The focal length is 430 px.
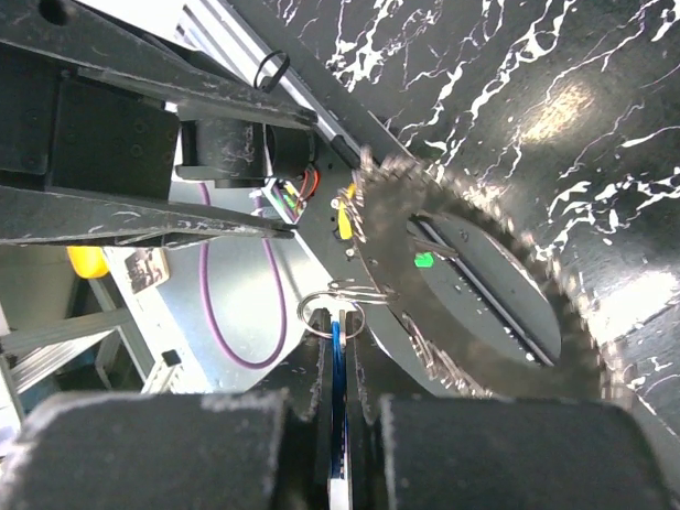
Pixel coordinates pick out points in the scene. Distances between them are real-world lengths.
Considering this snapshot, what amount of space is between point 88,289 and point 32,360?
0.74 m

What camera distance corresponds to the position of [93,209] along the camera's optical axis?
14.0 cm

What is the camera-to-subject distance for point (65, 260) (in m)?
2.82

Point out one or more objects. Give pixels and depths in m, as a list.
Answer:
- blue key [336, 350]: 0.103 m

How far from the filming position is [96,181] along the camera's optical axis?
167 mm

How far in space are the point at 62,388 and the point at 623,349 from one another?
273.6 cm

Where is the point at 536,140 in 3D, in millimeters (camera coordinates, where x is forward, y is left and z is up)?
(336, -154, 90)

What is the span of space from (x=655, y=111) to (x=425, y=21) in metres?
0.20

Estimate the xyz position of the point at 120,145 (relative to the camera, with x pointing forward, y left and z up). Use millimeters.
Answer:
(171, 87, 43)

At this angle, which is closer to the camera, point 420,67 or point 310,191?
point 420,67

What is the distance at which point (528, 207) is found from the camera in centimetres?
34.7

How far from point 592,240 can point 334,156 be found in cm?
25.8

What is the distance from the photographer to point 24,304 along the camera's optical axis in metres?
2.37

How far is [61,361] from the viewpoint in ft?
6.95

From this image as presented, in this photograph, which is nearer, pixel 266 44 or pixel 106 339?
pixel 266 44

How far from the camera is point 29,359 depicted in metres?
1.99

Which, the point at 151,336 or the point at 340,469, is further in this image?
the point at 151,336

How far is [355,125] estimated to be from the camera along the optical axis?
0.45 meters
